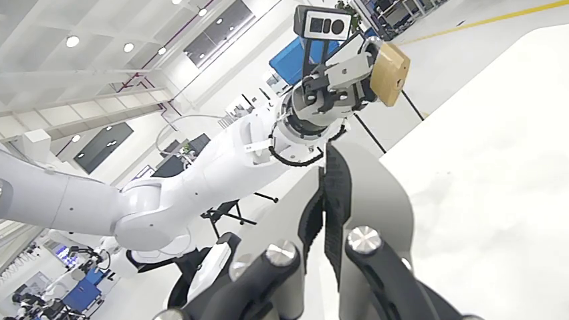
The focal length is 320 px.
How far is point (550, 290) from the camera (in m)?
0.242
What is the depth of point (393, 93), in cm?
28.4
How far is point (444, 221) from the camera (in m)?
0.392
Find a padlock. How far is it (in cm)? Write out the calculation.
Position in the image: (388, 72)
Endpoints: (379, 99), (398, 48)
Size in pixels = sqrt((398 - 379)^2 + (99 - 48)^2) = 54 px
Actual size: about 4.6 cm
Distance = focal length * actual size / size in pixels = 320 * 4.6 / 54 = 27.3 cm
